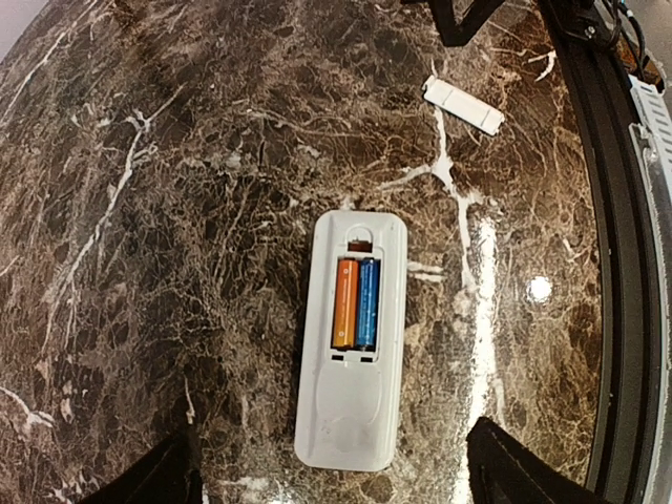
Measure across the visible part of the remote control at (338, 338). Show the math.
Actual size ≈ 4.8 cm
Edges: (303, 336), (402, 344)
Size in pixels = √((402 - 303)² + (344 - 336)²) = 99 px
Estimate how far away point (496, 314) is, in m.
0.182
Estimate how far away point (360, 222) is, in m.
0.183
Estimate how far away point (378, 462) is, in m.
0.149
